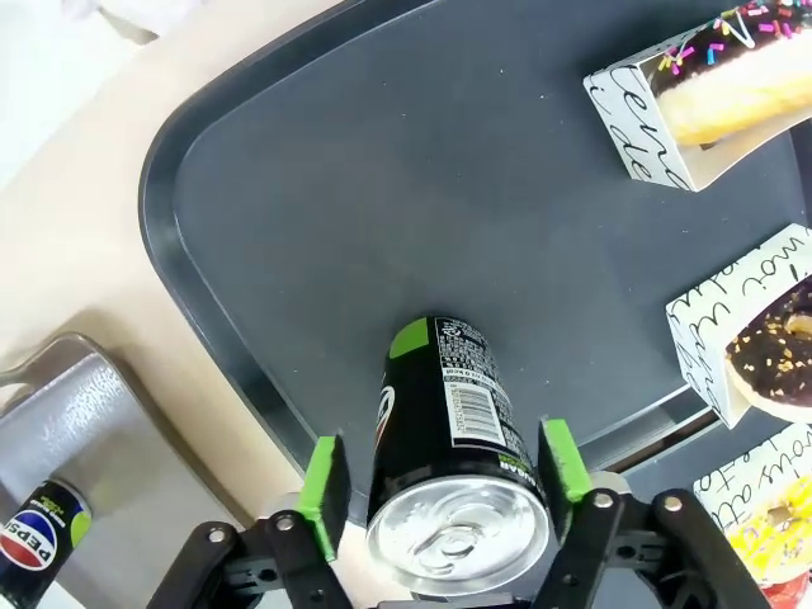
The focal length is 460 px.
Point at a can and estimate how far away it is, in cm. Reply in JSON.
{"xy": [458, 523], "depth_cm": 10.9}
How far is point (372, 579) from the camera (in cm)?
29.0
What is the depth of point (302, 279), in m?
0.207
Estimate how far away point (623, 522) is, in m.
0.088
